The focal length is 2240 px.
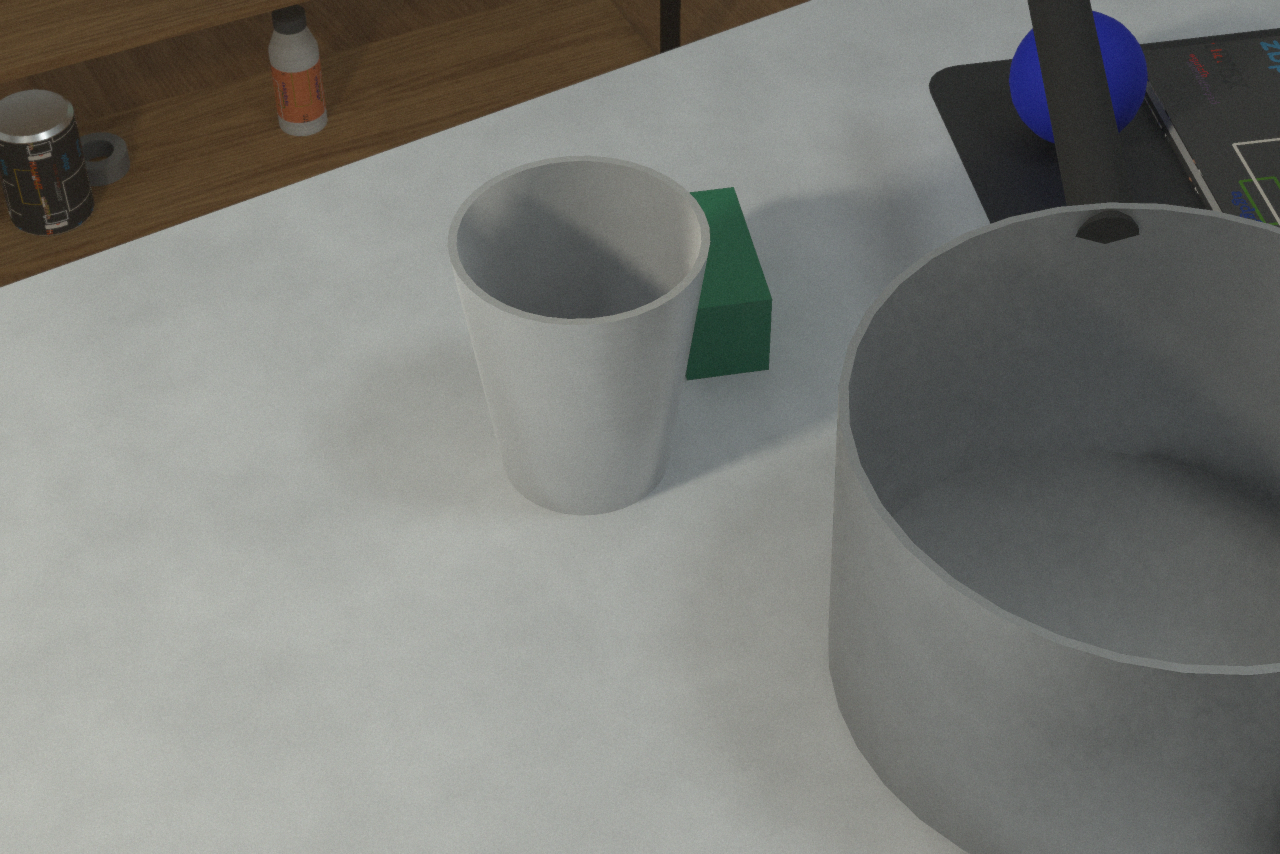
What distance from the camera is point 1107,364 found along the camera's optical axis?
78.6 cm

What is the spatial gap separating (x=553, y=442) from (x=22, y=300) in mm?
250

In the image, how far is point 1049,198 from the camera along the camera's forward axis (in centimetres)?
92.5

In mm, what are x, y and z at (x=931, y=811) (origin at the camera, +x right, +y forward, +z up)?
(91, 698, -120)

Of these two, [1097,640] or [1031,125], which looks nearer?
[1097,640]

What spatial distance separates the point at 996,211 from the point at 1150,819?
336 millimetres

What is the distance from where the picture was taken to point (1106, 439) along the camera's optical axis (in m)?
0.811

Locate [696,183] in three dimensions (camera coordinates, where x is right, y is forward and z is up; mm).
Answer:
(24, 934, 102)

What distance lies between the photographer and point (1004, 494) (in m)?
0.800

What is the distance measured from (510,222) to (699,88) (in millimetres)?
225

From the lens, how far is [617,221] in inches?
31.14

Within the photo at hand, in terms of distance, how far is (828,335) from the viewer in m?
0.868

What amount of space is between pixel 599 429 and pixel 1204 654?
0.710ft

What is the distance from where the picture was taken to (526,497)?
0.806 meters

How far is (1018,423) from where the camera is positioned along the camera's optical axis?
802 mm

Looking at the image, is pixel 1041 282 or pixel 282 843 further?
pixel 1041 282

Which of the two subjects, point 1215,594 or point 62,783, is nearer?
point 62,783

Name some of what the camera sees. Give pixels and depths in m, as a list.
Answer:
- cup [591, 374]: 0.738 m
